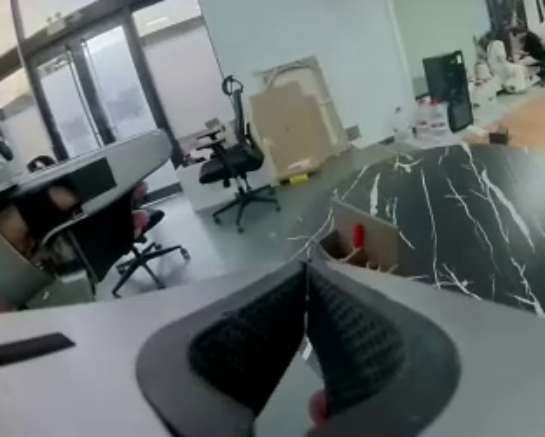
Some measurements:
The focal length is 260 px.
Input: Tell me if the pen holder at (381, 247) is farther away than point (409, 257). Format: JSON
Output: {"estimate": false}
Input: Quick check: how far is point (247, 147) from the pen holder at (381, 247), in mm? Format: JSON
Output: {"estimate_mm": 2014}
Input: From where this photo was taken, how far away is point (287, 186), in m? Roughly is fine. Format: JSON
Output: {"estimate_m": 2.88}
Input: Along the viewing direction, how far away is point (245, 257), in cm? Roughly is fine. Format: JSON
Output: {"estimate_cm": 208}
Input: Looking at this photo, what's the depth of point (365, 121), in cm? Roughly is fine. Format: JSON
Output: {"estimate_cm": 325}
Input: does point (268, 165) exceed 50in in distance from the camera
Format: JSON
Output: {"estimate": true}
